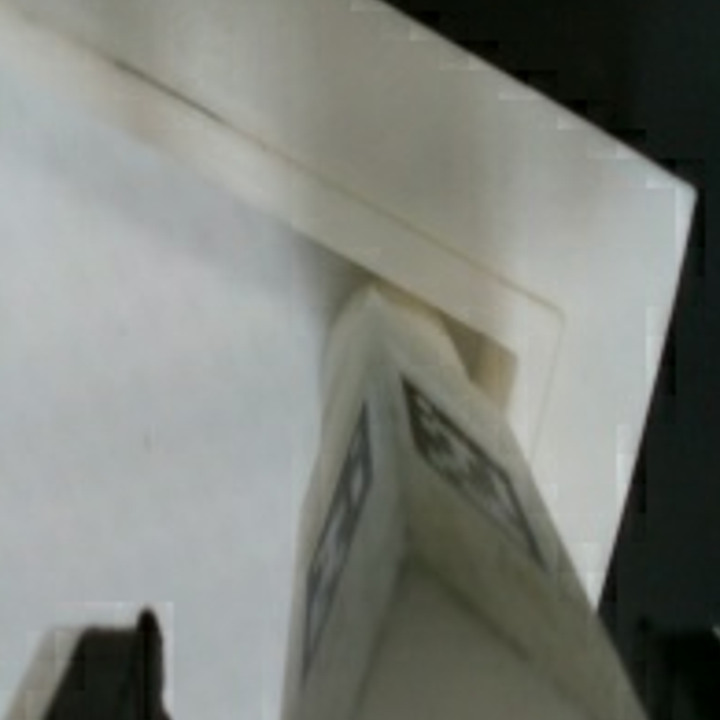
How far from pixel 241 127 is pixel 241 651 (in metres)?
0.083

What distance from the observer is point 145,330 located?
0.141 metres

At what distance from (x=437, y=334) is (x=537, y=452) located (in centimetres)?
2.5

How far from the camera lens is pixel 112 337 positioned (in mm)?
141

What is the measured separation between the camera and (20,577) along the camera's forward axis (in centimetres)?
15.0

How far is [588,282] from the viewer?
0.116 m

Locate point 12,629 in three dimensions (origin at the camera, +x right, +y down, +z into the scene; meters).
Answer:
(-0.091, 0.040, 0.152)

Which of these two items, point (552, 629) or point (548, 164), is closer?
point (552, 629)

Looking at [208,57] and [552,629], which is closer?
[552,629]

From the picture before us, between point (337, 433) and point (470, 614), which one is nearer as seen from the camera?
point (470, 614)

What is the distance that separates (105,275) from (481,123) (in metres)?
0.089

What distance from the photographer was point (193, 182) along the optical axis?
0.136 m

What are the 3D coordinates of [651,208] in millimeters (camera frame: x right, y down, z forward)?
(57, -17, 114)

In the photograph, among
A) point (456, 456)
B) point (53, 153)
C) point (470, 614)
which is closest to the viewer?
point (470, 614)

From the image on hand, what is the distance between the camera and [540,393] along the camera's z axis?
0.119 m

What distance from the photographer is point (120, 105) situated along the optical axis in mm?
109

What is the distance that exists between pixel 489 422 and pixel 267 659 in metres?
0.078

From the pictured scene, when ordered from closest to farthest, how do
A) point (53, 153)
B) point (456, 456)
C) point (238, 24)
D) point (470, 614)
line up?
point (470, 614) → point (456, 456) → point (238, 24) → point (53, 153)

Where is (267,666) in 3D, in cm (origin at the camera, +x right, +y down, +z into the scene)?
(-2.5, 4.6, 15.6)

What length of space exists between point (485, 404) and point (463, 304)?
0.012 meters

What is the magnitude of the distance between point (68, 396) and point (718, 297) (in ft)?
0.528

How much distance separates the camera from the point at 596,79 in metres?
0.137

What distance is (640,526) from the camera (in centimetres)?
15.4
